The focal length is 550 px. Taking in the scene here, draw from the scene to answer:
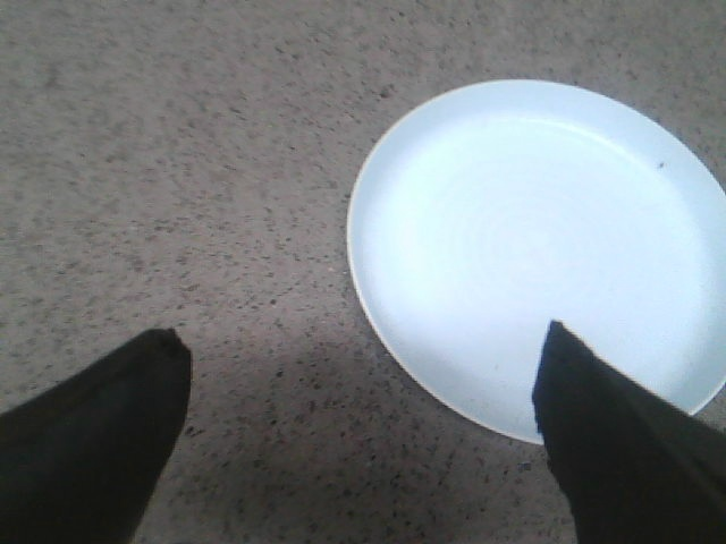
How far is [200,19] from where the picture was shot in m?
0.326

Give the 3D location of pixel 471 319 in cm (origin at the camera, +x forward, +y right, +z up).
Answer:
(25.2, 4.9, -3.3)

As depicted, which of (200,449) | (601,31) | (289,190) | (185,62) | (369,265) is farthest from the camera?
(601,31)

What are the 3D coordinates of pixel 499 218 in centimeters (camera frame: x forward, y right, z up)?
(27.6, 6.7, 1.4)

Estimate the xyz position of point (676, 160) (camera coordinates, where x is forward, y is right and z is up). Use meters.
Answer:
(0.285, 0.159, 0.044)

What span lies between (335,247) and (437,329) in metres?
0.061

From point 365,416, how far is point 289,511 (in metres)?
0.046

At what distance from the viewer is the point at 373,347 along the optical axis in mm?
244

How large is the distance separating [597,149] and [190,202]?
0.211 m

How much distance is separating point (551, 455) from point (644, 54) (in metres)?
0.304

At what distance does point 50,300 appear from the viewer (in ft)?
0.804

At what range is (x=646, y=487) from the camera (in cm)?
7.6

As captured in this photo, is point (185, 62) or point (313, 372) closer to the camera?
point (313, 372)

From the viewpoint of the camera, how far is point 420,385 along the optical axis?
0.238 m

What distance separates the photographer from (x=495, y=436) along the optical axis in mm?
231

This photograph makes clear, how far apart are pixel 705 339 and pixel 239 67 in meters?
0.268

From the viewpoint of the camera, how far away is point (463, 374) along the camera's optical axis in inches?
9.43

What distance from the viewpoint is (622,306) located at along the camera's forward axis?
0.843 ft

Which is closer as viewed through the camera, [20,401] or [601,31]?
[20,401]

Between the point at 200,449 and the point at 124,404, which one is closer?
the point at 124,404

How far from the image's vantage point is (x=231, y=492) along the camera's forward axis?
0.707ft

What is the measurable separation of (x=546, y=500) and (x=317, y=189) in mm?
170

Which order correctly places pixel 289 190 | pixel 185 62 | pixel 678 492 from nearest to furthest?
pixel 678 492 → pixel 289 190 → pixel 185 62
